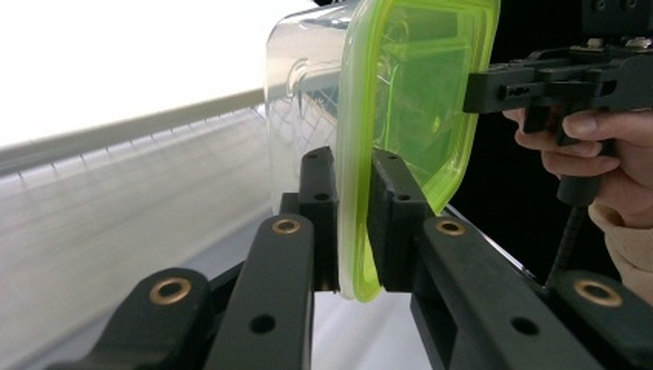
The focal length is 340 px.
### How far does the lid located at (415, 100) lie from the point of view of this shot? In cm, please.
19.3

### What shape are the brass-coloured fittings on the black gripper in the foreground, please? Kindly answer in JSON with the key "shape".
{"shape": "round"}

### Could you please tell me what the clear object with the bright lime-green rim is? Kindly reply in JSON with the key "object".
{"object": "plastic container with a lid"}

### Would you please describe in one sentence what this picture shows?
A black gripper holds a clear plastic container with a lime-green lid by its edge, while a person's hand on the right holds a second black gripper that is also touching it, with a pale surface on the left.

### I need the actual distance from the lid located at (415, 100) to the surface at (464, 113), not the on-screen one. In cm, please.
3.9

